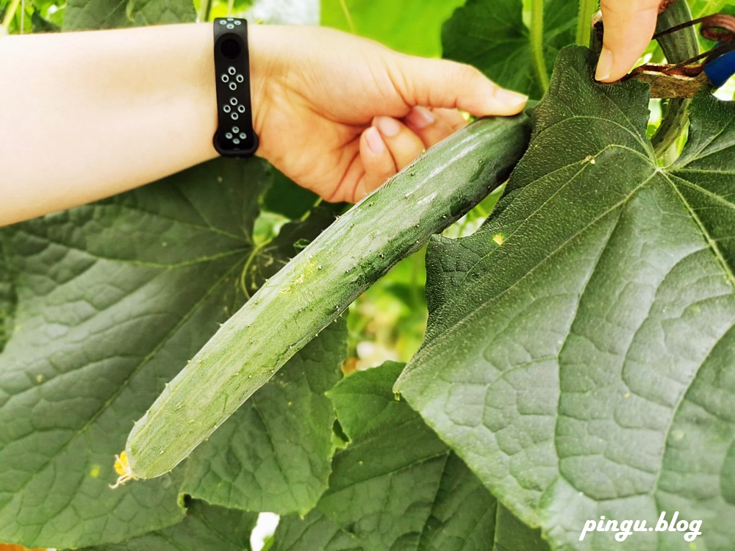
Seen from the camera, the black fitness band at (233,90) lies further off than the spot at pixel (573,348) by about 111 mm.
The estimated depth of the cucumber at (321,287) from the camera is 315 mm.
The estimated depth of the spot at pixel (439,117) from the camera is 429 mm.
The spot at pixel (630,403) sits 283 mm from the camera.
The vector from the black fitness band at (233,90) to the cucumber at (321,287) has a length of 135 mm.
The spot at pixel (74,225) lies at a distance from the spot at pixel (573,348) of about 267 mm.
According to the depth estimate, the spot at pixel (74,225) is 438 mm from the camera.
